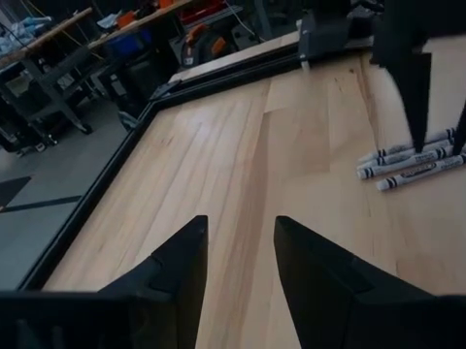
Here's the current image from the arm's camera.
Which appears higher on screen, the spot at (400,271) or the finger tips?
The finger tips

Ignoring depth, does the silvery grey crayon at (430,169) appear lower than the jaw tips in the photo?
No

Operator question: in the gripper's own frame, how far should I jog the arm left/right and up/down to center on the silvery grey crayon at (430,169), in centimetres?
17.5 cm to the right; 3.0 cm down

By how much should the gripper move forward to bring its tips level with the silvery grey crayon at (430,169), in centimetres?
Approximately 15.9 cm

